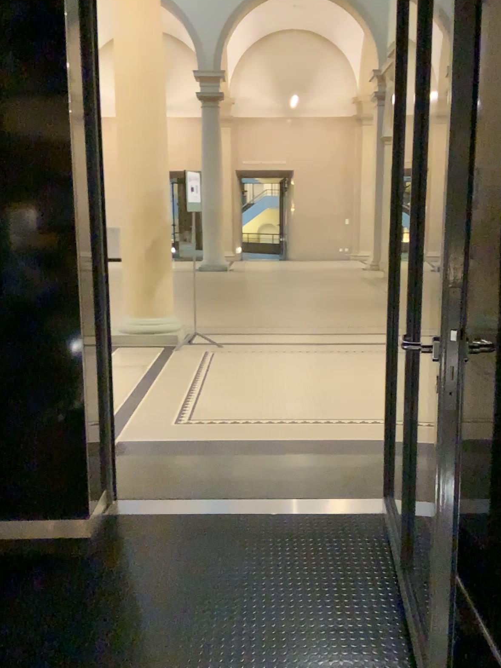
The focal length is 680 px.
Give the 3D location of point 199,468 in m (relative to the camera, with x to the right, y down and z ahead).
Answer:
(-0.28, 0.74, 3.77)

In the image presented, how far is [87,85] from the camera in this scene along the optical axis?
299cm

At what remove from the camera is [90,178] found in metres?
3.09

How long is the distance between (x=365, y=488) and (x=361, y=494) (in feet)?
0.26

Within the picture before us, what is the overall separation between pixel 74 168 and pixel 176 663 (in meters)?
2.01

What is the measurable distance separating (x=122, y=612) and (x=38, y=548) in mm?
616

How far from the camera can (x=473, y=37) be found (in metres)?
2.03

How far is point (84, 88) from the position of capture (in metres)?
2.98

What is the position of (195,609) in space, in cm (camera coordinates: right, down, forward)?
(-20, 100, 251)

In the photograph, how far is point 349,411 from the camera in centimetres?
459

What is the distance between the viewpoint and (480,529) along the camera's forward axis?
2686mm

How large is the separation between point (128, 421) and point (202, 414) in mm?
489

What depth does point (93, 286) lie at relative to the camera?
3.18m

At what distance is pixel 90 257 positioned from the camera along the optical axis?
10.3 feet

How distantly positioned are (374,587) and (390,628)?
24 cm

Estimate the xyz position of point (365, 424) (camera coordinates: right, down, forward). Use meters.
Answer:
(0.74, 0.58, 4.38)

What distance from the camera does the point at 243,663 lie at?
2.23 meters

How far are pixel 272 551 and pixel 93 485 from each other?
831 mm
